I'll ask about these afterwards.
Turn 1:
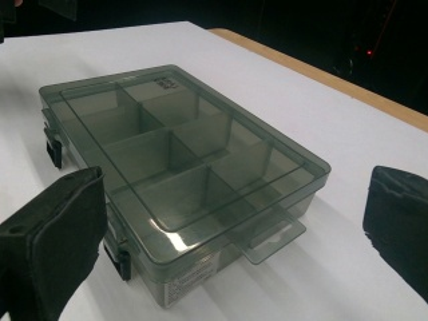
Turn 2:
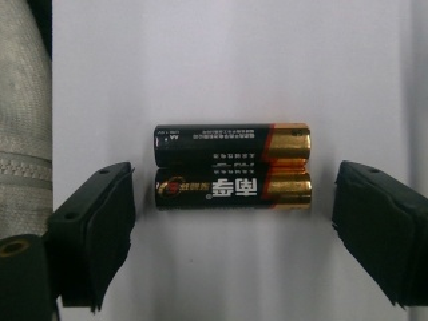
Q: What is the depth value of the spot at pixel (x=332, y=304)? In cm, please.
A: About 10.5 cm.
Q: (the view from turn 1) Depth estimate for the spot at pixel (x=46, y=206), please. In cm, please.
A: Roughly 6.4 cm.
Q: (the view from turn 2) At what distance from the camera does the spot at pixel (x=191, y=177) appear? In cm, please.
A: Estimated at 9.2 cm.
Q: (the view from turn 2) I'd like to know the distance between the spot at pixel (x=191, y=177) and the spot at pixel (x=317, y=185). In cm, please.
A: Somewhere around 4.6 cm.
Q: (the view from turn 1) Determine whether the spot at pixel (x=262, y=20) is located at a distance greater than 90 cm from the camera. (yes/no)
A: Yes.
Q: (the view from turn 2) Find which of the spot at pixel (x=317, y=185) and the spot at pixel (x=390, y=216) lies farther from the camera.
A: The spot at pixel (x=317, y=185), by depth.
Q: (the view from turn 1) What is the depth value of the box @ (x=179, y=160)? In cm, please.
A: Maybe 21.7 cm.
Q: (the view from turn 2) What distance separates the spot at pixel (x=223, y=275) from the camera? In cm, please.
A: I'd say 10.4 cm.
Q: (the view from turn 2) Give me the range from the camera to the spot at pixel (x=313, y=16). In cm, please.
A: I'd say 10.4 cm.
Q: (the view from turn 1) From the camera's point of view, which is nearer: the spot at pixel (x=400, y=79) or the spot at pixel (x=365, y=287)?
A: The spot at pixel (x=365, y=287) is nearer the lens.
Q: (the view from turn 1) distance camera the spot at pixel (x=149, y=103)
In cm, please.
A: About 25.2 cm.
